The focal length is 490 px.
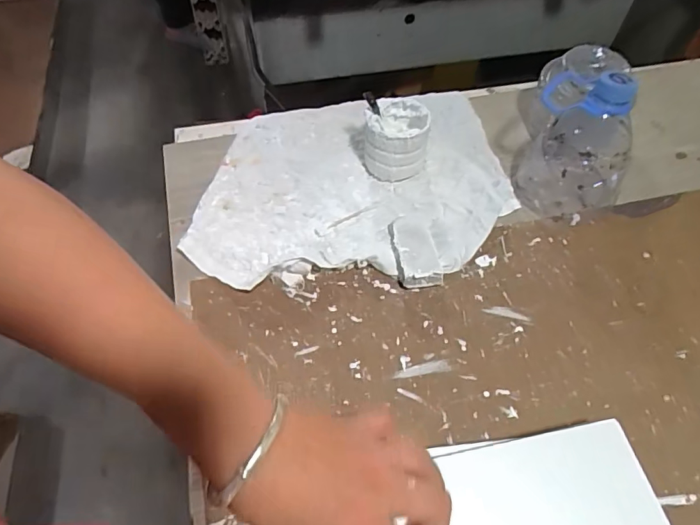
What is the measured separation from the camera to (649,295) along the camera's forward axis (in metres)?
0.447

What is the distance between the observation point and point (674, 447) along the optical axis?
373 millimetres

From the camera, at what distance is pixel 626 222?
0.493m

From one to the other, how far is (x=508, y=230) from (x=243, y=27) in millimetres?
1077

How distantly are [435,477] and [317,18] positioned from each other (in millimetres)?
1423

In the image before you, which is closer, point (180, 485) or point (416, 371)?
point (416, 371)

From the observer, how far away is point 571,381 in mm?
398

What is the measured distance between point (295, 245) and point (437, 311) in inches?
5.82

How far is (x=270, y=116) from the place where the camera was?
585 mm

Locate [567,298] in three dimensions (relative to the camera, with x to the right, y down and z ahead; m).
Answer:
(0.197, 0.033, 0.442)

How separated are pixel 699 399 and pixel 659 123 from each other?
1.069 ft

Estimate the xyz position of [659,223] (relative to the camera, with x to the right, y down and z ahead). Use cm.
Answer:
(31.1, -4.0, 49.2)

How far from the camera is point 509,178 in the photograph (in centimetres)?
52.6

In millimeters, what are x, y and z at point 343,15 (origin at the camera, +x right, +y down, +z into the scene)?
(-18, -723, 1433)

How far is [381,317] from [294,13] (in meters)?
1.246

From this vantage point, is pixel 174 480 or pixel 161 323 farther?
pixel 174 480

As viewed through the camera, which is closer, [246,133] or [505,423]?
[505,423]

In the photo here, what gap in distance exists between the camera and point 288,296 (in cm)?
43.7

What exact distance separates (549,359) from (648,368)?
0.084 metres

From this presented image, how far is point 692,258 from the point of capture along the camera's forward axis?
47.0 cm

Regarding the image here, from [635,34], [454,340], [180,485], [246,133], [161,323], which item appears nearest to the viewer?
[161,323]

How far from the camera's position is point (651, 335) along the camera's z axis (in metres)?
0.425

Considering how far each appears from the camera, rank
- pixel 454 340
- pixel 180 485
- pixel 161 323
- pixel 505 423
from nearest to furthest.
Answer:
pixel 161 323, pixel 505 423, pixel 454 340, pixel 180 485
